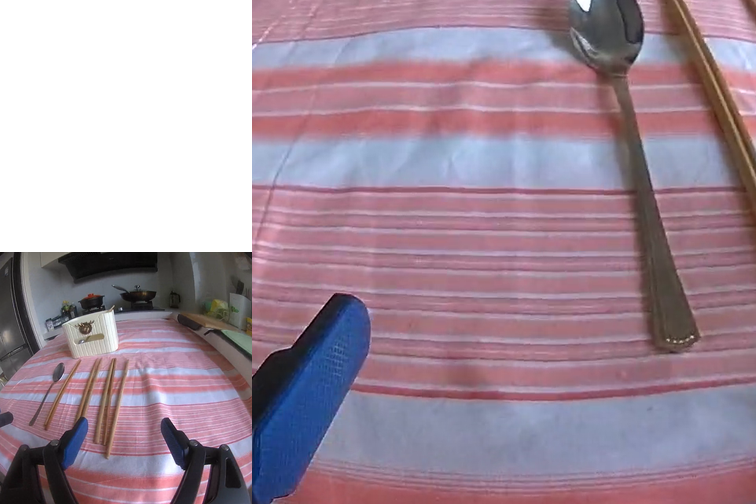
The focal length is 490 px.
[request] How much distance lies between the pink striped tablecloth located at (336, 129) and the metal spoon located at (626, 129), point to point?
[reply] roughly 13.1 cm
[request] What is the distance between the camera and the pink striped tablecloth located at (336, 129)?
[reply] I'd estimate 21.0 cm.
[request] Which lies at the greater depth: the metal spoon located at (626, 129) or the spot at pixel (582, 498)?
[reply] It would be the metal spoon located at (626, 129).
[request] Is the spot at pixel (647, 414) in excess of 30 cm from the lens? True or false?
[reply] False.
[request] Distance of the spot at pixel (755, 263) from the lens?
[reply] It's about 16.8 cm away.
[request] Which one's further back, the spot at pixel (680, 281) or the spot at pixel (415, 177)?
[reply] It would be the spot at pixel (415, 177).
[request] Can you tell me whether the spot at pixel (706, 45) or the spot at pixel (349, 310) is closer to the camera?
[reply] The spot at pixel (349, 310) is in front.
